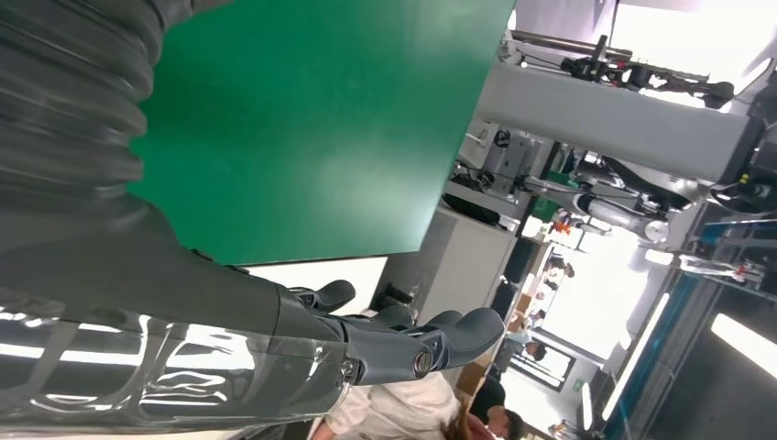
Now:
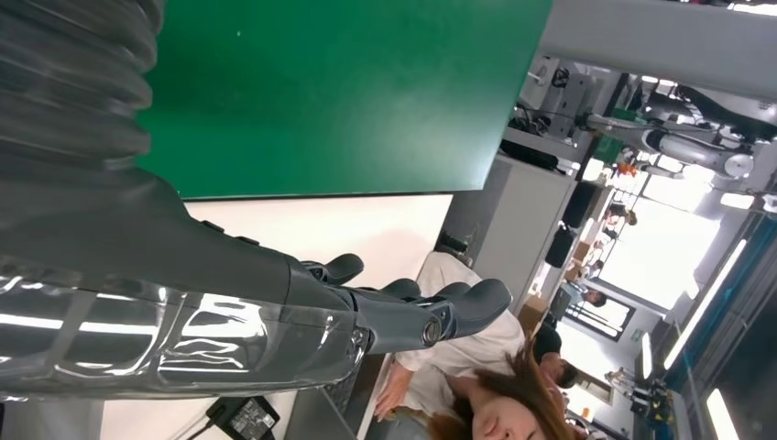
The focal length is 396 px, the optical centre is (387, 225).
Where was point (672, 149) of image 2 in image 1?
[599, 213]
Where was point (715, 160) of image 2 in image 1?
[636, 225]
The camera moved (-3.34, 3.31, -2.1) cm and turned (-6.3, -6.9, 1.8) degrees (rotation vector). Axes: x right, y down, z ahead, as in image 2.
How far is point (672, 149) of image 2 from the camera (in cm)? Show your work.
In image 1: (599, 213)
Lens distortion: small
Corrected for the turn = (599, 213) rotated by (6.3, 6.9, -1.8) degrees = (667, 158)
Shift in y = 158 - 149 = 9 px, too small to triangulate
Estimated depth ≈ 124.6 cm
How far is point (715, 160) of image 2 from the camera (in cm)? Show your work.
In image 1: (636, 225)
Lens distortion: small
Corrected for the turn = (636, 225) rotated by (6.3, 6.9, -1.8) degrees = (710, 170)
Shift in y = 170 - 160 = 10 px
Pixels from centre = 170 - 225 = -55 px
Depth = (focal length × move down - pixels from centre × move ahead) / shift = (396 × 3.31 - (-55) × (-2.1)) / 10 = (1310.76 - 115.5) / 10 = 1195.26 / 10 = 119.5 cm
